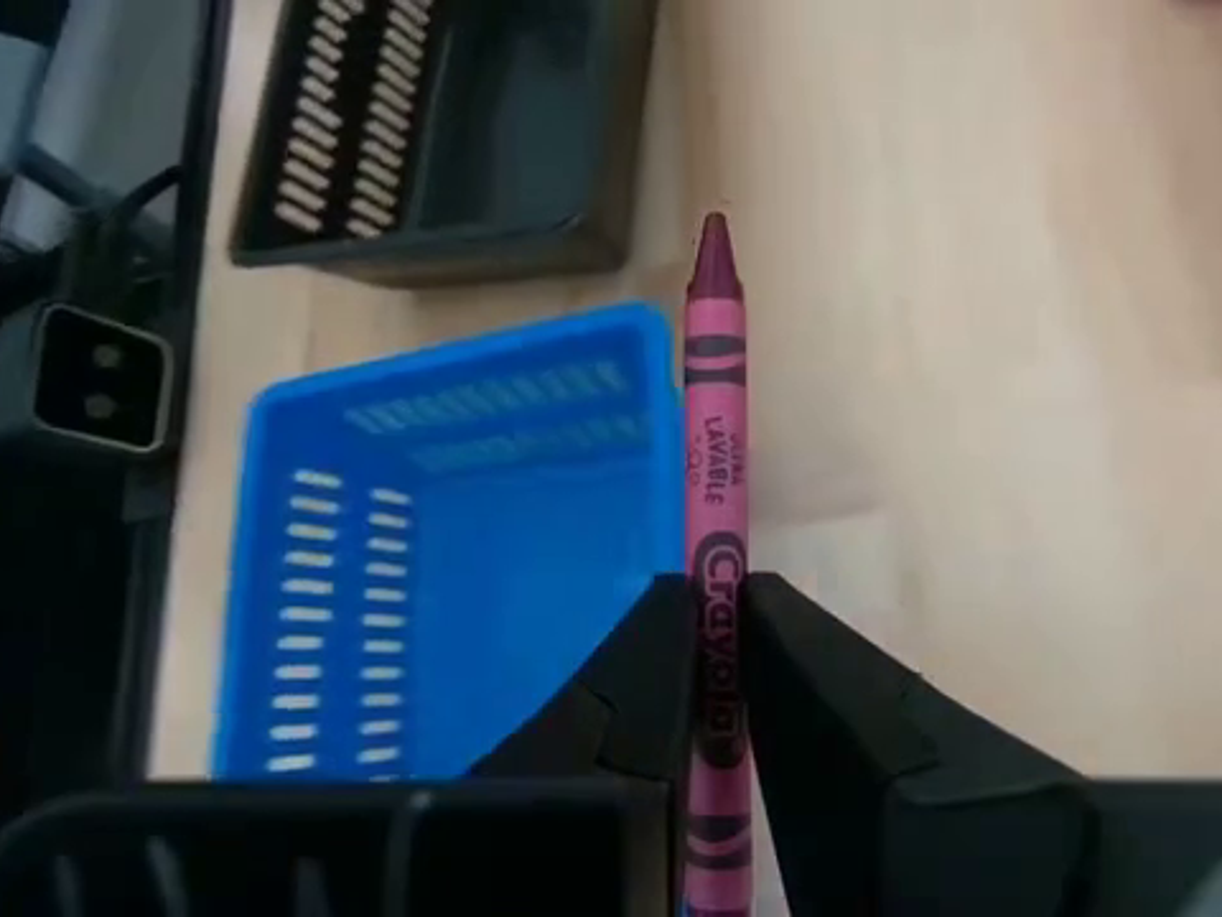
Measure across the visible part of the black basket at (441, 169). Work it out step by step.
True size ≈ 10.9 cm
Edges: (255, 143), (637, 143)
Apparent size = 637 − 255 = 382 px
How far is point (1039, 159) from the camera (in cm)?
19.6
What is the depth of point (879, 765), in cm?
6.2
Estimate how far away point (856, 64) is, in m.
0.22
